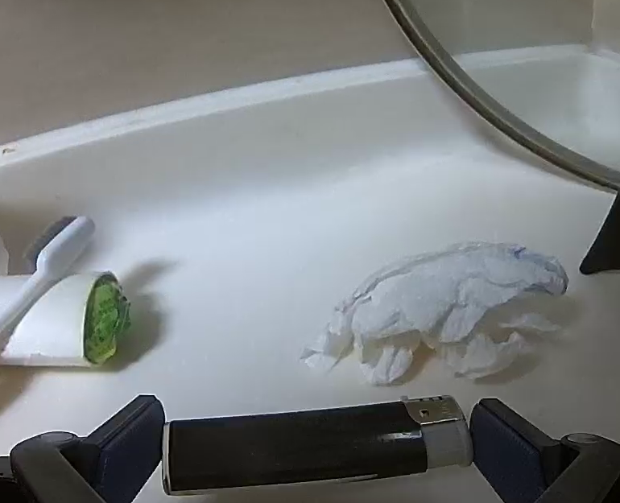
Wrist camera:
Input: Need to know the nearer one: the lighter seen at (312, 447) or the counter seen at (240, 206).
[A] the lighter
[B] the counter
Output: A
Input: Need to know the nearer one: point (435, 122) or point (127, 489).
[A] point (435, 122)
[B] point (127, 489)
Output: B
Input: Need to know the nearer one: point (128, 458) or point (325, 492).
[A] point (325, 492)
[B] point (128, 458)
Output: B
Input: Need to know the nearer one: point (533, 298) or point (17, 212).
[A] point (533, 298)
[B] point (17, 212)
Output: A
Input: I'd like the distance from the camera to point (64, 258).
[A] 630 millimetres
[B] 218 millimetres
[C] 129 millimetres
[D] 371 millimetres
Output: B
